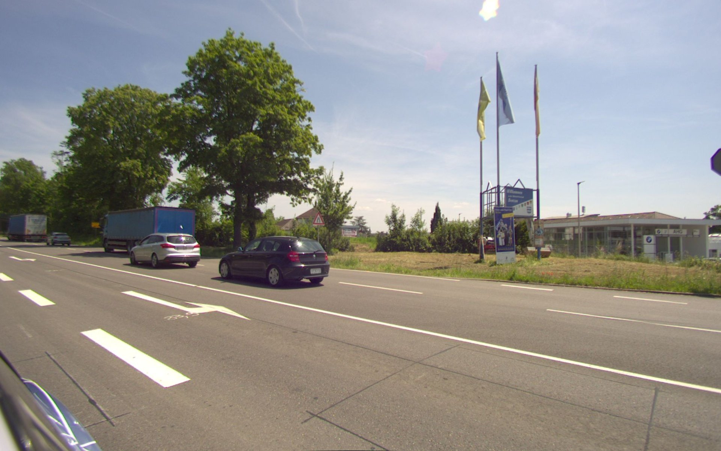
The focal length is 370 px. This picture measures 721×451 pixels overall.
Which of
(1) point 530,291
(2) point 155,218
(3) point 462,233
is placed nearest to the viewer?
(1) point 530,291

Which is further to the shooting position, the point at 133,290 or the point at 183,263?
the point at 183,263

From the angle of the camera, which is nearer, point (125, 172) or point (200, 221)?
point (200, 221)

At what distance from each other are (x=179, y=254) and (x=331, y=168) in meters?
14.6

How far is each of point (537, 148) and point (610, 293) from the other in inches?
542

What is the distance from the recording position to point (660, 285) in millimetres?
11630

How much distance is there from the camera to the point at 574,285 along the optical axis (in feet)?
39.2

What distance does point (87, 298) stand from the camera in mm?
8268

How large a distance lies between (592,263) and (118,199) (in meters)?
46.3

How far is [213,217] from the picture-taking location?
4261cm

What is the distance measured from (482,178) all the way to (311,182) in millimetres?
13748

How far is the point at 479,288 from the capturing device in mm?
10754

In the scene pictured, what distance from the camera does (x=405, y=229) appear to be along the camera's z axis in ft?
124

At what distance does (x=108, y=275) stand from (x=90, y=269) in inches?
115

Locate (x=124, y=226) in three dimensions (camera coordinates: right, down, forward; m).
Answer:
(-16.53, 0.17, 26.86)

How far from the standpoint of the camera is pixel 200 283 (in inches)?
422

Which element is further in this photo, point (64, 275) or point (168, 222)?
point (168, 222)

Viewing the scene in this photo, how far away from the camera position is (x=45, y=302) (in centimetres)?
826

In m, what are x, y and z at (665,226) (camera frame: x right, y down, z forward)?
(50.84, 0.39, 61.40)

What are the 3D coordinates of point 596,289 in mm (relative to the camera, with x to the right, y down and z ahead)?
(7090, 1879, 10999)

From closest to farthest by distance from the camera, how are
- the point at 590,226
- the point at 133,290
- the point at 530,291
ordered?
the point at 133,290 → the point at 530,291 → the point at 590,226

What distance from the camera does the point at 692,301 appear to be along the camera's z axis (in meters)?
9.30

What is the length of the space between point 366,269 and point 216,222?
33.2m
